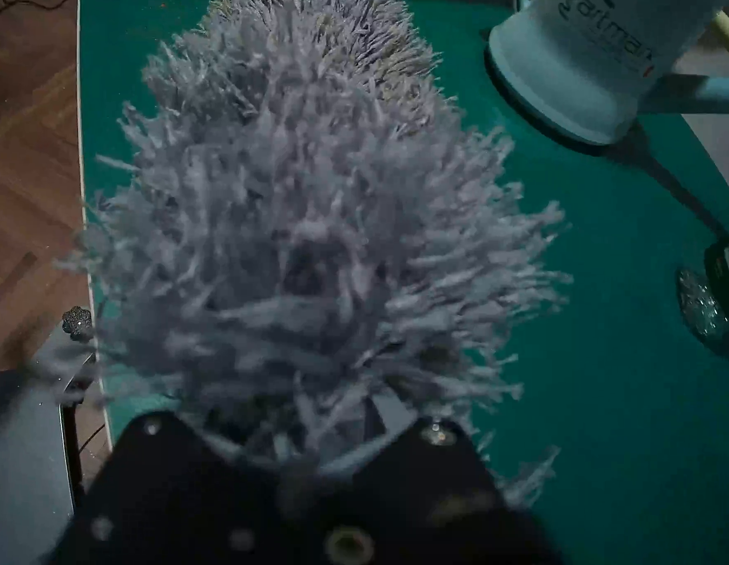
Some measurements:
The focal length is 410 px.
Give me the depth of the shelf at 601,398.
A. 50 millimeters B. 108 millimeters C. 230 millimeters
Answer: C
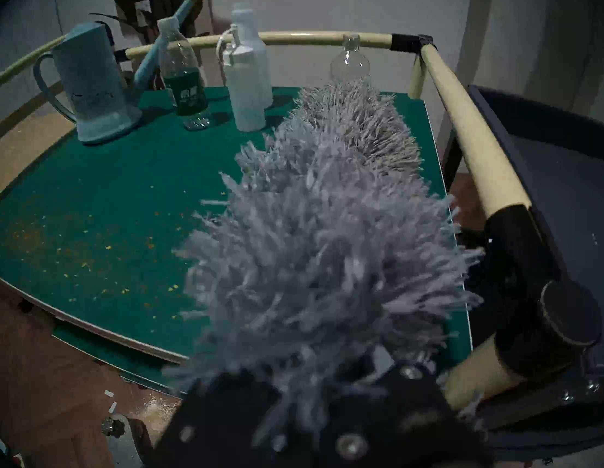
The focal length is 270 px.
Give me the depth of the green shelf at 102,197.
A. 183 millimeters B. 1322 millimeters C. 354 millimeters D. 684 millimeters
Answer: C
